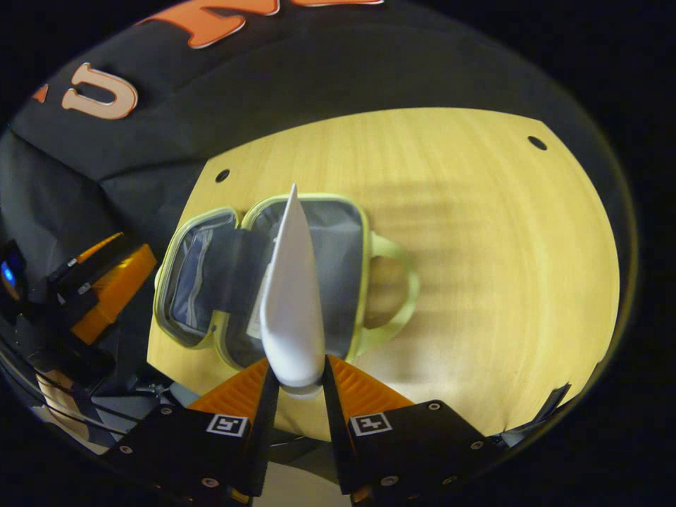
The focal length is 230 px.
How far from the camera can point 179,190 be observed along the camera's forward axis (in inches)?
26.08

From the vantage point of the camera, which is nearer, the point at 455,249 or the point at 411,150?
the point at 455,249

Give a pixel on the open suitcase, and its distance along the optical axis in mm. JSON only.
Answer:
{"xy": [336, 233], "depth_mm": 368}

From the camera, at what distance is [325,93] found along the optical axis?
0.425 meters

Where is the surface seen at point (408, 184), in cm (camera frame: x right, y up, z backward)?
(13.3, 14.1, -38.7)

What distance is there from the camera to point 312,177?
46.3 cm

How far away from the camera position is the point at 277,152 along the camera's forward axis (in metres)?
0.538

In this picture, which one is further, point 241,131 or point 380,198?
point 241,131

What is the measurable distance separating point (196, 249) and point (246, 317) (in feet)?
0.793

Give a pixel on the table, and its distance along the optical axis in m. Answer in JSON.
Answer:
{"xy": [477, 246], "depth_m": 0.310}

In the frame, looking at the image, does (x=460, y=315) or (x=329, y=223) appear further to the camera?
(x=329, y=223)

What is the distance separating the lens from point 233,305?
13.13 inches

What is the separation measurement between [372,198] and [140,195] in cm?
83.3

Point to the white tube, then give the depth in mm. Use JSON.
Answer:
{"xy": [291, 310], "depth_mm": 89}

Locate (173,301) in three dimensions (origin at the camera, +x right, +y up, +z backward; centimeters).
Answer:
(-36.3, -12.4, -39.7)

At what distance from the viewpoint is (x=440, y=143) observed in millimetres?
403

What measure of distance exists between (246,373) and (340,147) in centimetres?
51.7

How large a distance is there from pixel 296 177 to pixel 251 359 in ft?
1.401

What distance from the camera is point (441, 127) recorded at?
420 millimetres

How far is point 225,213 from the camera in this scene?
16.49 inches
